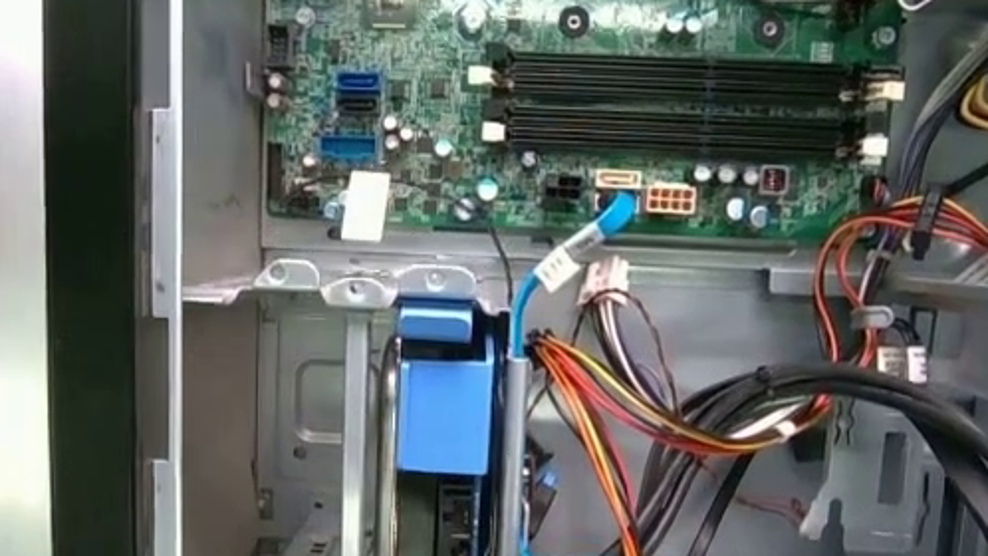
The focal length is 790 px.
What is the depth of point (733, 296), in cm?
32.8
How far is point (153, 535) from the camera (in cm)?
17.8
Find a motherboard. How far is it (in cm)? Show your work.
Pixel: (530, 30)
Opposite edges: (268, 26), (897, 45)
Apparent size = √((897 - 268)² + (45 - 26)²) = 629 px
Real size ≈ 24.4 cm
Depth = focal length × real size / apparent size = 790 × 24.4 / 629 = 30.6 cm
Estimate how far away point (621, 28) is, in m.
0.31
